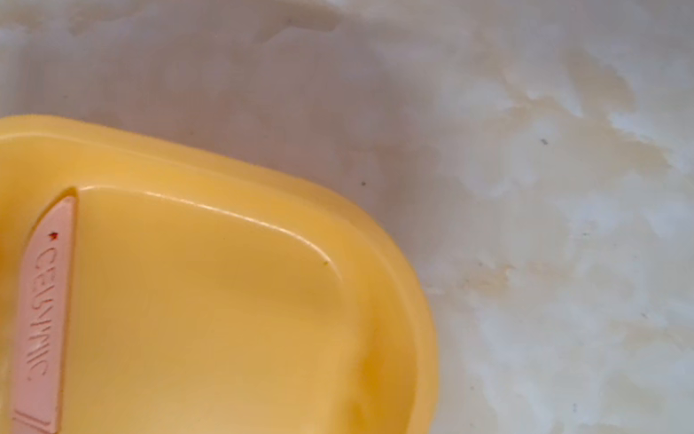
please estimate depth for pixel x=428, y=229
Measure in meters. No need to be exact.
Approx. 0.23 m.
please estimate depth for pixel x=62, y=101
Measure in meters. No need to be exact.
Approx. 0.22 m.
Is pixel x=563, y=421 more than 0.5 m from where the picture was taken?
No.
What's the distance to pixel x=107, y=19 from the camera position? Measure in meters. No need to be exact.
Approx. 0.22 m.
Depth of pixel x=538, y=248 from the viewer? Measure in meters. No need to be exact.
Approx. 0.24 m.
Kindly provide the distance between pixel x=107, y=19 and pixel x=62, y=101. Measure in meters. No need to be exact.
Approx. 0.03 m.
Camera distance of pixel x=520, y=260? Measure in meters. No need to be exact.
Approx. 0.24 m.
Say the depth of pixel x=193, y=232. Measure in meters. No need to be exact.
Approx. 0.22 m.
